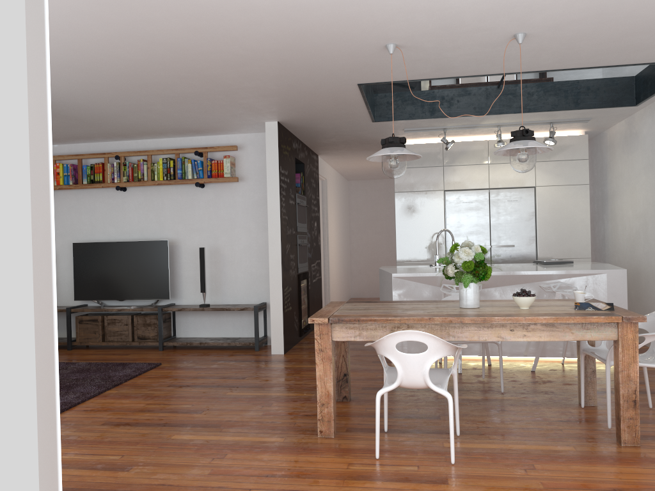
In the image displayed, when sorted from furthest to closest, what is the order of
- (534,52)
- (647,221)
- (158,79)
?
(647,221), (158,79), (534,52)

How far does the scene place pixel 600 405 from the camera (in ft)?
13.0

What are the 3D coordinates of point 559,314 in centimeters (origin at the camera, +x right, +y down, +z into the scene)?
(134, 40, 327)

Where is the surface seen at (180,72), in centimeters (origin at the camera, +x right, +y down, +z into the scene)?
(-111, -131, 430)

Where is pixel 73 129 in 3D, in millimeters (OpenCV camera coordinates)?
(-2788, -1273, 6220)

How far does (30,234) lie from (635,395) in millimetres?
3117

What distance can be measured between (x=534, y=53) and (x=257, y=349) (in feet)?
13.4

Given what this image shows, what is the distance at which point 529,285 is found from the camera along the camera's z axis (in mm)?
5361

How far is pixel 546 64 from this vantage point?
4337 mm

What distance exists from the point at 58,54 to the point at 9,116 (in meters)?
2.51

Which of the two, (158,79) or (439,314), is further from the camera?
(158,79)

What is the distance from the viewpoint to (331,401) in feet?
11.3

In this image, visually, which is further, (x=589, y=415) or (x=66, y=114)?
(x=66, y=114)

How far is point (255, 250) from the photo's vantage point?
6.70 metres

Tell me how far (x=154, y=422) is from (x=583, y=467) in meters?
2.65

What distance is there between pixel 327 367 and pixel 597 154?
18.9 feet

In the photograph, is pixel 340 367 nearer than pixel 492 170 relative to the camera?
Yes

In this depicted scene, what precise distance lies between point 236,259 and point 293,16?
3.85 m

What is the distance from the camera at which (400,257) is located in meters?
7.40

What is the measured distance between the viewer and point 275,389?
4.65 meters

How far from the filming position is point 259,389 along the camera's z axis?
4.66 meters

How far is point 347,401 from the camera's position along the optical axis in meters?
4.22

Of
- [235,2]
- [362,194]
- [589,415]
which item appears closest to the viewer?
[235,2]
